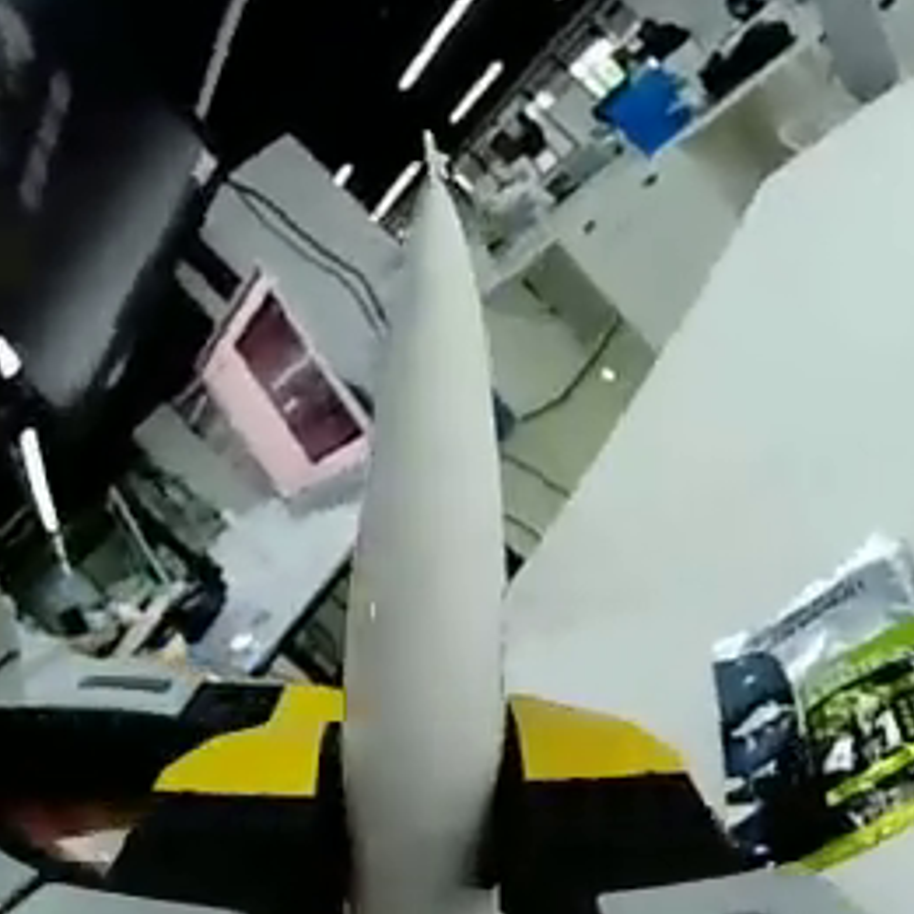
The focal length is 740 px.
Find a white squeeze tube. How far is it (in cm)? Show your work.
Location: (425, 716)
Opposite edges: (346, 659), (497, 664)
Span in the image = √((497 - 346)² + (664 - 659)²) = 151 px
Physical span ≈ 1.9 cm
Depth = focal length · physical span / span in the image = 740 · 1.9 / 151 = 9.3 cm
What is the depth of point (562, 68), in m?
5.23
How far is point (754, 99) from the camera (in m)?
2.37
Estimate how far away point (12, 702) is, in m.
0.15
